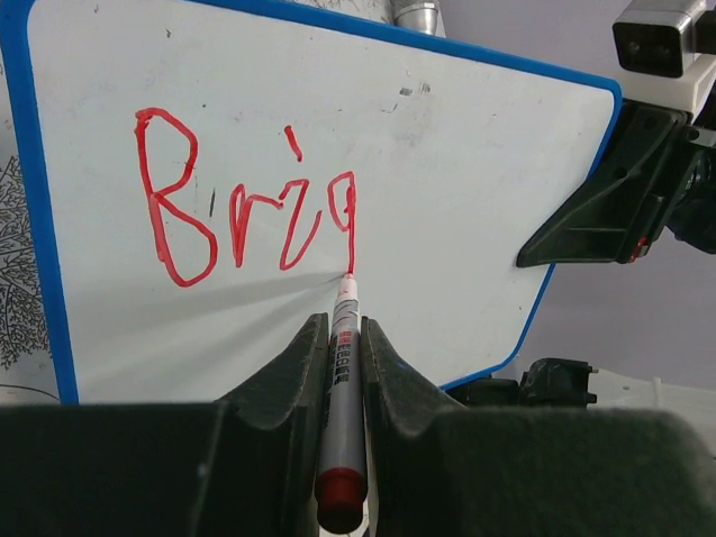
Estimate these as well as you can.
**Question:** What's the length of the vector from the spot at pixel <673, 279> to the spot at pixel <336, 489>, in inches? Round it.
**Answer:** 30 in

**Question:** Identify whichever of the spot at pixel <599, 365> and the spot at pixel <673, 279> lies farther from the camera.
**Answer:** the spot at pixel <599, 365>

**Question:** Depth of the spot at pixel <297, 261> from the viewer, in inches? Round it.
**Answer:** 7 in

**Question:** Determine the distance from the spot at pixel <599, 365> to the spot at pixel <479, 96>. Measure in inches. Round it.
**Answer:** 29 in

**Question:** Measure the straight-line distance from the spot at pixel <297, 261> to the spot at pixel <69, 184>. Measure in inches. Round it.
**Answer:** 3 in

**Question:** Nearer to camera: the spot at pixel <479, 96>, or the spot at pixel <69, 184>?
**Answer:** the spot at pixel <69, 184>

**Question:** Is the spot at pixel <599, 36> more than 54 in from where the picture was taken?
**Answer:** no

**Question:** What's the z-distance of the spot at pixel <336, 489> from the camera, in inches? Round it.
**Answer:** 3 in

